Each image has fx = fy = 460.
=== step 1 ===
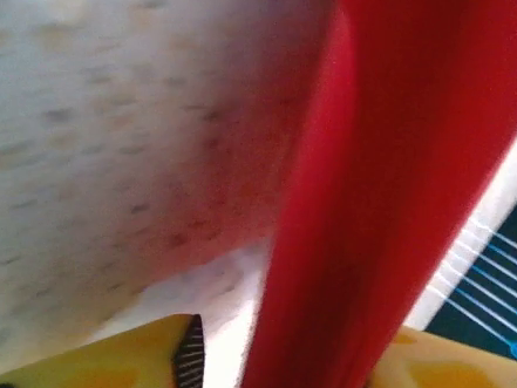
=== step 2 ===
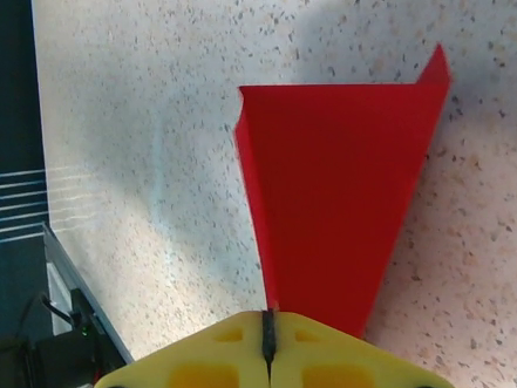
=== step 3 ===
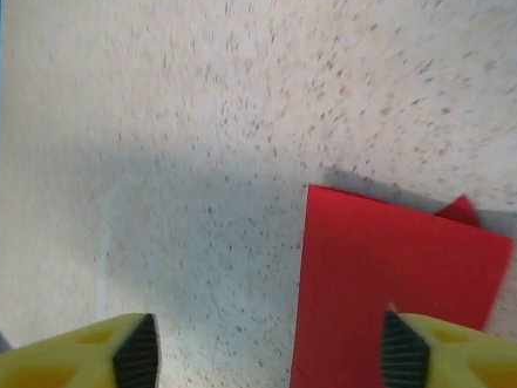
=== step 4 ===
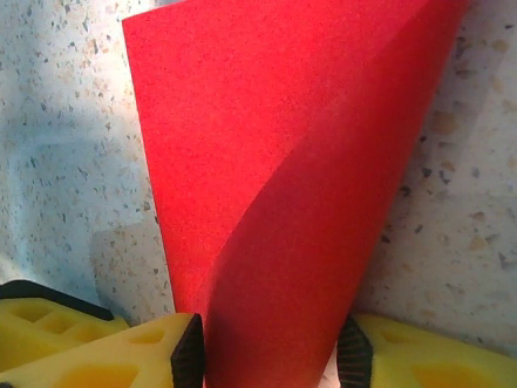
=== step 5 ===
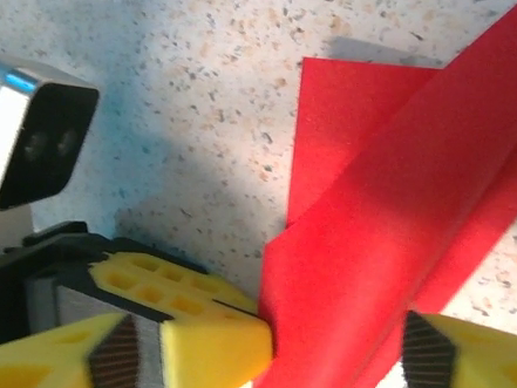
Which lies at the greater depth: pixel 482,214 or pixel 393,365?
The more distant is pixel 393,365.
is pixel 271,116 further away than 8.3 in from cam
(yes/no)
No.
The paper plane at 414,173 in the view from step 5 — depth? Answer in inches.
The paper plane at 414,173 in the view from step 5 sits about 5 in away.
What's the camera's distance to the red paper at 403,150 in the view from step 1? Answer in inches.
The camera is 3 in from the red paper at 403,150 in the view from step 1.
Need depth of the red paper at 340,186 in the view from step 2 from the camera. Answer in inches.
It's roughly 5 in from the lens.
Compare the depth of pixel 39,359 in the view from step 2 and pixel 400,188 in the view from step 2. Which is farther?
Pixel 39,359 in the view from step 2 sits farther back.
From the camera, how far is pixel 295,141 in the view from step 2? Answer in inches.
The depth is 5 in.
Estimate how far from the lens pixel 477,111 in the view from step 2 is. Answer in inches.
Depth: 5 in.
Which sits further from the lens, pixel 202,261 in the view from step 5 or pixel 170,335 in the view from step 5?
It's pixel 202,261 in the view from step 5.
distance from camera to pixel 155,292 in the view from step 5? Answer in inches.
Estimated at 6 in.
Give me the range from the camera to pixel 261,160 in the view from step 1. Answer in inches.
4 in from the camera.
